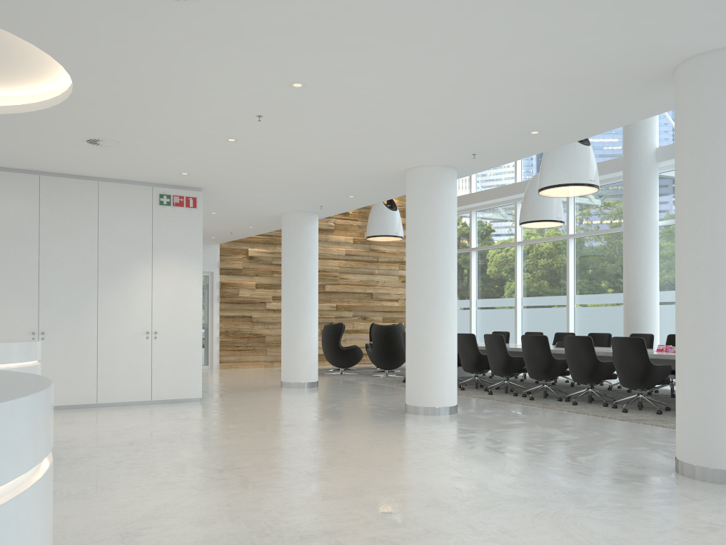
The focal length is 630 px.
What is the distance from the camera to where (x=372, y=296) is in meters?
17.8

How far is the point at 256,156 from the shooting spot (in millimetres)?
7586

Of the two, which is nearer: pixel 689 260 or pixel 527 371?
pixel 689 260

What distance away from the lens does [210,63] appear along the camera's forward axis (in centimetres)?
492

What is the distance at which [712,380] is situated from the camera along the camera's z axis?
449cm

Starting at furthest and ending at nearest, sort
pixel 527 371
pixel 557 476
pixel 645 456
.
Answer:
pixel 527 371, pixel 645 456, pixel 557 476

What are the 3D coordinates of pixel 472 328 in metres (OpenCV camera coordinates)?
(2.97, 1.54, 17.16)

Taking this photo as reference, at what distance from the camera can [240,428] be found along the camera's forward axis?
22.1ft

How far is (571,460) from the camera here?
5167 mm

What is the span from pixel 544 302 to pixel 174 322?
9.59 metres

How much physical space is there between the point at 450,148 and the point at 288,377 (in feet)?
17.9

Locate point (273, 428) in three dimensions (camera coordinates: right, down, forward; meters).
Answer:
(-0.96, 1.68, 6.71)

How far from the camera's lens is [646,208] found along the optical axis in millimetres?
12432

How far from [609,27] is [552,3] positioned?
0.56 metres

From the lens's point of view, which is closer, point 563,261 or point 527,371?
point 527,371

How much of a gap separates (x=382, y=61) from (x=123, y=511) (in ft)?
11.8

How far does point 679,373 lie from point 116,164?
6.68m

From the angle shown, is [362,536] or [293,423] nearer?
[362,536]

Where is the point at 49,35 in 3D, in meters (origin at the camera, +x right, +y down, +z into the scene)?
(-2.14, -1.62, 4.45)

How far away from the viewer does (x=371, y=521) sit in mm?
3533

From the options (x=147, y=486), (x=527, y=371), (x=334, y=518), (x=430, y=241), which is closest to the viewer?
(x=334, y=518)

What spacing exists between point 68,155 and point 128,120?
5.71 feet

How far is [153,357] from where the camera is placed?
28.8 ft
